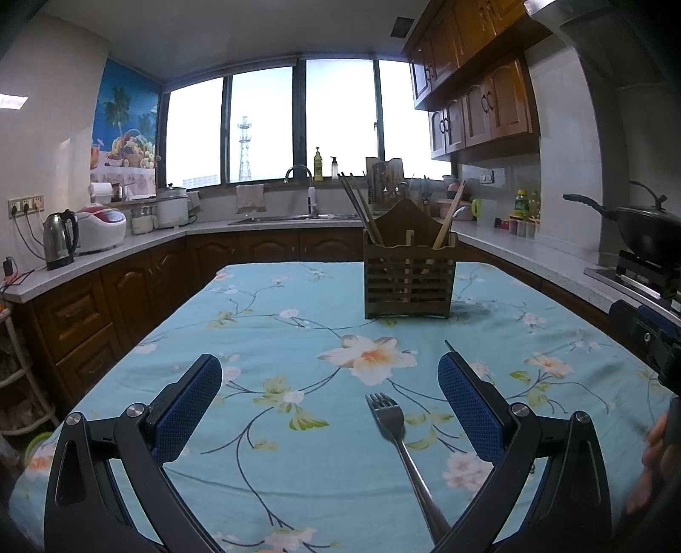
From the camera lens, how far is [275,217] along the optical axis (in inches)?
71.88

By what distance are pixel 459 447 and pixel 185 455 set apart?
0.730 feet

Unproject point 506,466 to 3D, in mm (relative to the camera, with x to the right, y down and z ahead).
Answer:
(43, 45, 40)

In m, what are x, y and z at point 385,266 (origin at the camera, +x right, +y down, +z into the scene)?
(0.085, -0.019, 0.380)

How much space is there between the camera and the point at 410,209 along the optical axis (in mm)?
413

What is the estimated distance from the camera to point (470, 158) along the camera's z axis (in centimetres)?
155.2

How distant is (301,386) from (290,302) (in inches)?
9.05

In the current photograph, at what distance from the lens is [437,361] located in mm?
283

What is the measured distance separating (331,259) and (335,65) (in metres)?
1.749

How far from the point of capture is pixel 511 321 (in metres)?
0.353

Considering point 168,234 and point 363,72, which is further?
point 363,72

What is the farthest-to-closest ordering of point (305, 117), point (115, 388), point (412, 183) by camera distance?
point (305, 117), point (412, 183), point (115, 388)

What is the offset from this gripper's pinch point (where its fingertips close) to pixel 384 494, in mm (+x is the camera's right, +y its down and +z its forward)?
(39, 113, 1)

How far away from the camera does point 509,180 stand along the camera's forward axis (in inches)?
48.53

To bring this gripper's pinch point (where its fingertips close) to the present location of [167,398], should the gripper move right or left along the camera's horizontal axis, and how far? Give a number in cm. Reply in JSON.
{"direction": "left", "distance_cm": 5.2}

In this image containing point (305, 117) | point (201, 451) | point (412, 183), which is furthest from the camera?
point (305, 117)

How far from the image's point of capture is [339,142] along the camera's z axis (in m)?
1.916

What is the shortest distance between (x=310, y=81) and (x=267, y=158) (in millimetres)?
789

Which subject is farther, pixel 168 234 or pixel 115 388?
pixel 168 234

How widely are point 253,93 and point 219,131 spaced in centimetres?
44.5

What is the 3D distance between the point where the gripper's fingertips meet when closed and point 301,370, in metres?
0.168

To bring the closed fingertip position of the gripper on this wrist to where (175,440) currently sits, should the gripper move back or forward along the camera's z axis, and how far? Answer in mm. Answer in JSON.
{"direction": "back", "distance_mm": 69}

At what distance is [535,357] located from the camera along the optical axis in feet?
0.839

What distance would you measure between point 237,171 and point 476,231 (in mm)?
1839

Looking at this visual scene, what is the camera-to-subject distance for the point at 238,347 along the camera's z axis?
12.62 inches

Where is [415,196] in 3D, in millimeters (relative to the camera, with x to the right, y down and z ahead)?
(625, -595, 1751)

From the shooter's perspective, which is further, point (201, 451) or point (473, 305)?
point (473, 305)
